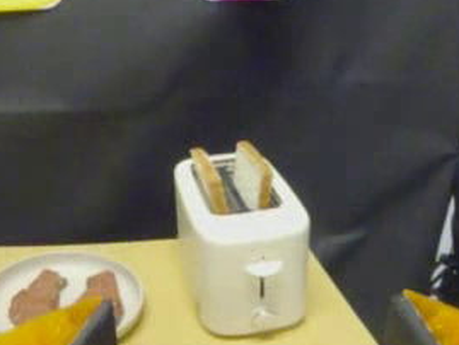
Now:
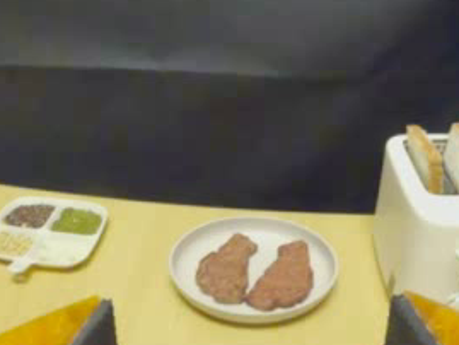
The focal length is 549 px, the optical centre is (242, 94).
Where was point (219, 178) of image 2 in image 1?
[23, 217]
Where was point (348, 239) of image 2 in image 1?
[154, 265]
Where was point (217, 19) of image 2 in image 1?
[10, 58]
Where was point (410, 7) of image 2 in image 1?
[193, 31]
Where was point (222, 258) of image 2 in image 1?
[33, 295]
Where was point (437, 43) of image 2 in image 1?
[226, 63]
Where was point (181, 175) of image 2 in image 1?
out of view
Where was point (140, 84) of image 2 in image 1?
out of view
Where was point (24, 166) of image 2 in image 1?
out of view
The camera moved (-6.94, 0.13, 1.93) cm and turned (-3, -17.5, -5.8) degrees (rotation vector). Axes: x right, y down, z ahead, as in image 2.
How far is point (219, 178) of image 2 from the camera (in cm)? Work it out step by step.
In image 1: (23, 217)
Lens distortion: too large to triangulate
Estimated depth ~ 94.5 cm
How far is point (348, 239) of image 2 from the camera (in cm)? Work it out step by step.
In image 1: (154, 265)
Lens distortion: too large to triangulate
Estimated depth ~ 74.7 cm
